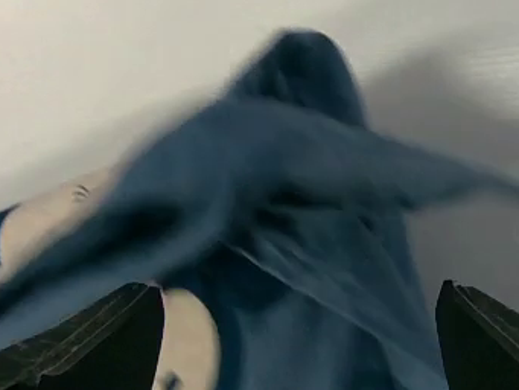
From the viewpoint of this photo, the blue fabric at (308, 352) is 30.1 centimetres away.
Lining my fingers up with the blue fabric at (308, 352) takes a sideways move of 0.7 centimetres right.
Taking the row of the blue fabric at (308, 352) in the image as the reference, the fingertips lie above it.
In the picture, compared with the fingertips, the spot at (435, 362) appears lower.
